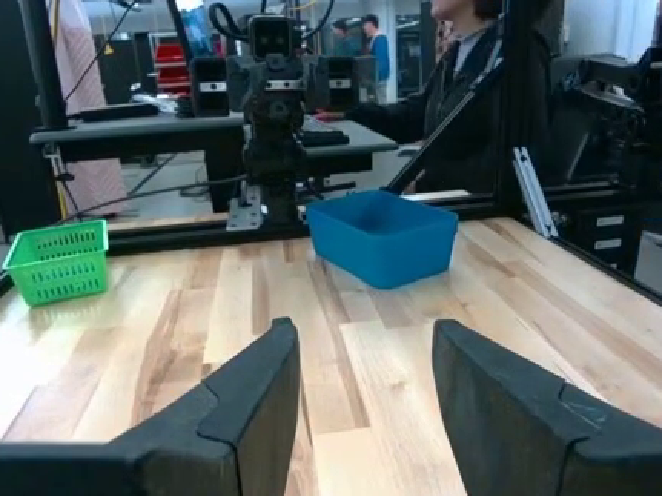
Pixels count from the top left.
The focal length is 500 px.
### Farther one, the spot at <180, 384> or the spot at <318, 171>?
the spot at <318, 171>

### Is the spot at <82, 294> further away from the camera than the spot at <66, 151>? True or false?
false

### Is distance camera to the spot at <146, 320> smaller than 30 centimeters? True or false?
false

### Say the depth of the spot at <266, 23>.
about 57.7 centimeters

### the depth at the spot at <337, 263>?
about 63.7 centimeters

